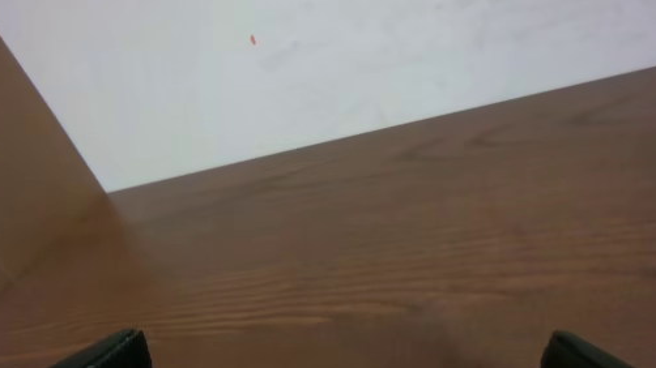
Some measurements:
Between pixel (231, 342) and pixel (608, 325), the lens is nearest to pixel (608, 325).
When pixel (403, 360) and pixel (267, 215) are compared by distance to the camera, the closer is pixel (403, 360).
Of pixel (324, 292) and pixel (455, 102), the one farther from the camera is pixel (455, 102).
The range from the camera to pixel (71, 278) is 526 mm.
